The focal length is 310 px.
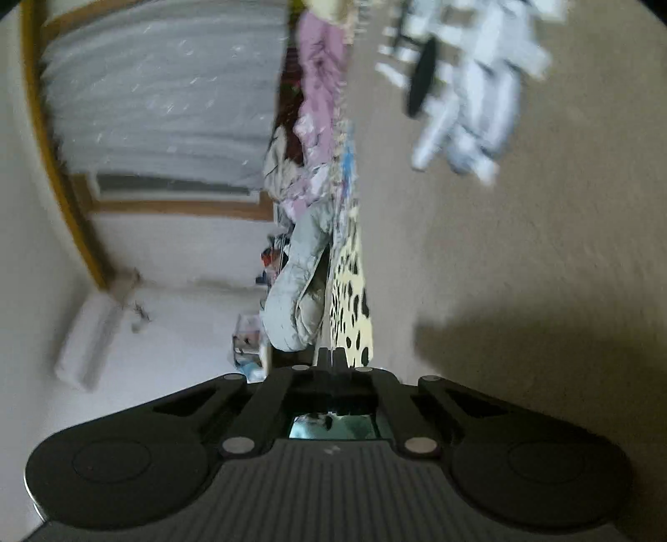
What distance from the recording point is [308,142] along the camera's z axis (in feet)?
3.67

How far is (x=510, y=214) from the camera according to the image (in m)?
0.09

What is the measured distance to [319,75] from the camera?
91.6 cm

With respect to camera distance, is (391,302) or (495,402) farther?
(391,302)

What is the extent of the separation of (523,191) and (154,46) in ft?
5.61

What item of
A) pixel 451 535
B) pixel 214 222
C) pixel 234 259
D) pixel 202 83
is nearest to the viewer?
pixel 451 535

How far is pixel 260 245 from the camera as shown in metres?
2.12

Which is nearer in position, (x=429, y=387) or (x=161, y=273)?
(x=429, y=387)

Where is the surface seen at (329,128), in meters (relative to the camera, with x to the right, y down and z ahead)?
(-0.003, -0.535, 0.996)

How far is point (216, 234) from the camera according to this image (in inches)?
80.70

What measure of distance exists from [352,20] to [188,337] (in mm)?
2188

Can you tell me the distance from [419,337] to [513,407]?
0.302 ft

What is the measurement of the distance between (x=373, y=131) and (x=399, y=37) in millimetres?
123

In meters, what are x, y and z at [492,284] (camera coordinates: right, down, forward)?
(0.057, 0.001, 0.098)

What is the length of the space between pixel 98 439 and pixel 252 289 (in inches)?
97.86

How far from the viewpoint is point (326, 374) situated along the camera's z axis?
9.9 cm

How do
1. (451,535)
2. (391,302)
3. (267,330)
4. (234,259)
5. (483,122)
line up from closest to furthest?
1. (451,535)
2. (483,122)
3. (391,302)
4. (267,330)
5. (234,259)

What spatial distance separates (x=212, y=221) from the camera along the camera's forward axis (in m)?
1.96

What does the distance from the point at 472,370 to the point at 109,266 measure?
295.9cm

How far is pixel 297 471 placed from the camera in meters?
0.05

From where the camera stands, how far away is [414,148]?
186mm

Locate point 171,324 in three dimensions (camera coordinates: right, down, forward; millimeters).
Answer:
(-1231, 338, 2172)
